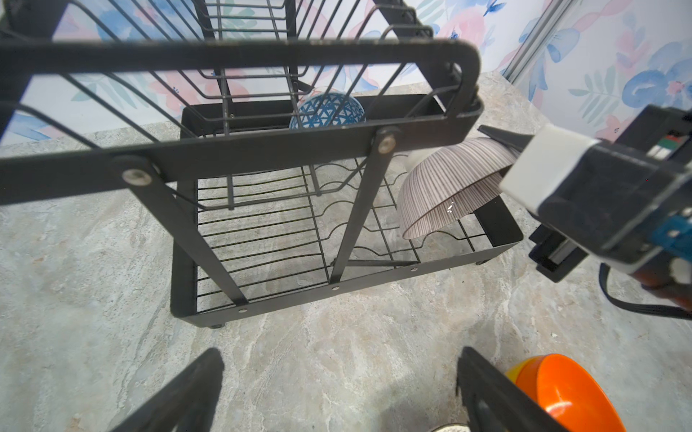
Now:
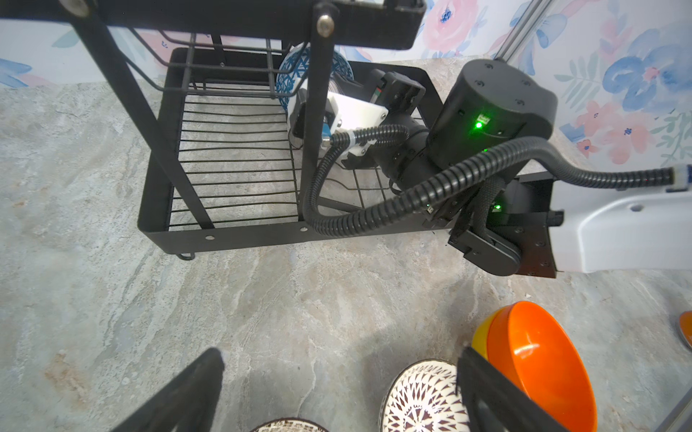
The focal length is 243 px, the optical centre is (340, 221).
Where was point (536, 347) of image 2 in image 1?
[568, 405]
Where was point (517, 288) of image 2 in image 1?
[542, 327]
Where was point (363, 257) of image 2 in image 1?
[376, 299]
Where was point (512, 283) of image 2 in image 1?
[536, 321]
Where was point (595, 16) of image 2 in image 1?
[610, 30]
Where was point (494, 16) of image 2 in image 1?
[502, 35]
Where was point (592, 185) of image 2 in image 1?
moved
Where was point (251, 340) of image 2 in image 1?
[264, 396]
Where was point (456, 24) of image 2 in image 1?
hidden
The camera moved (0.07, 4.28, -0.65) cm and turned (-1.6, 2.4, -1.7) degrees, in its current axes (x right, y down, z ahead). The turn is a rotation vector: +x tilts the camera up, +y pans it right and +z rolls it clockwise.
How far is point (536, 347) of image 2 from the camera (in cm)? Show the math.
Match in image 1: (568, 405)
Lens distortion: small, but non-square pixels can throw off triangulation
Depth by eye ≈ 27.6 cm
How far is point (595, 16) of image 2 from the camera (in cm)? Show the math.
Match in image 1: (610, 30)
Lens distortion: small, but non-square pixels can throw off triangulation
Depth by eye ≈ 52.0 cm
